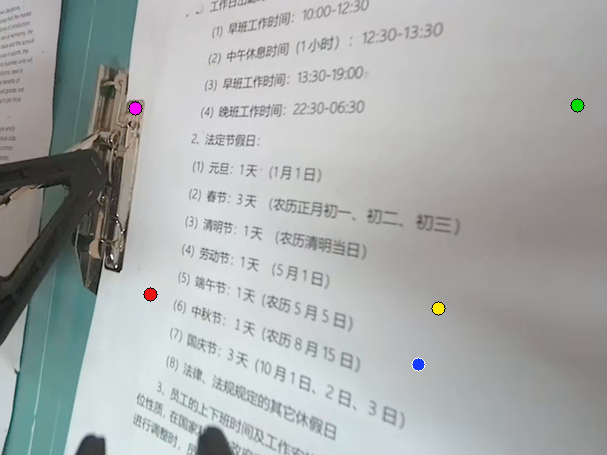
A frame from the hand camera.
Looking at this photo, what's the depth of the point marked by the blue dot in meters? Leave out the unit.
0.146

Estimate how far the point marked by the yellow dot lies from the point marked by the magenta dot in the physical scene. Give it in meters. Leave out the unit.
0.131

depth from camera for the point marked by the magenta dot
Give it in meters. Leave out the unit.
0.196

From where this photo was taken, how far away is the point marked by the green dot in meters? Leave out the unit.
0.135

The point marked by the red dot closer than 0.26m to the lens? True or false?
True

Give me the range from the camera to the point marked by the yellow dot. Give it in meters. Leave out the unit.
0.145

